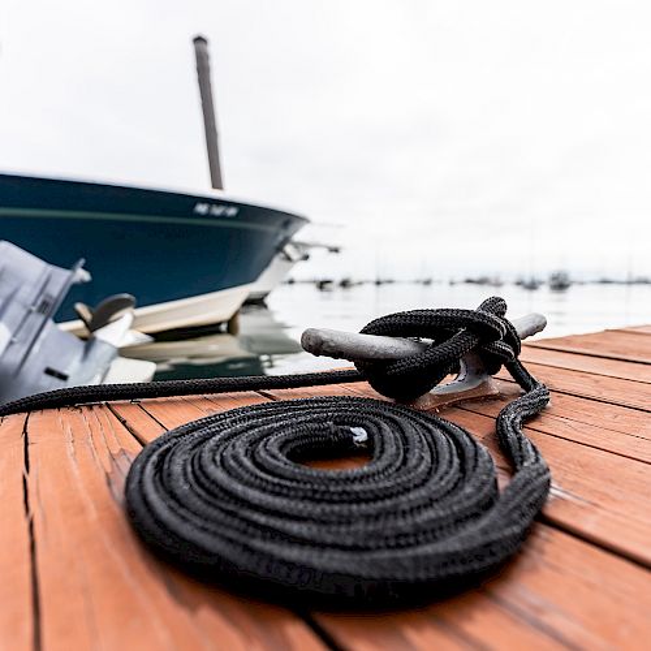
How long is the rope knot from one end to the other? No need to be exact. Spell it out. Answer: Six inches
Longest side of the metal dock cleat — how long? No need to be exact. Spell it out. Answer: Nine inches
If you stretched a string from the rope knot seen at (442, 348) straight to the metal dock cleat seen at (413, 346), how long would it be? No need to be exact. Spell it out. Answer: One inch
